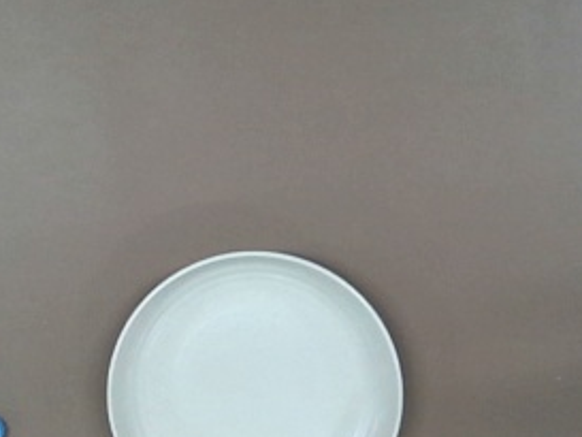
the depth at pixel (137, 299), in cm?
roughly 57 cm
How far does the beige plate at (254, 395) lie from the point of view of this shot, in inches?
roughly 22 in
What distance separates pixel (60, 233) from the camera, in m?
roughly 0.57 m
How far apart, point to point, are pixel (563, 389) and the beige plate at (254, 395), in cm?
roughly 22 cm
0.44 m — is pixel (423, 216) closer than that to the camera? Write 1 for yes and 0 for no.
0
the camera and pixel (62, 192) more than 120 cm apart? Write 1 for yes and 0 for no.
0
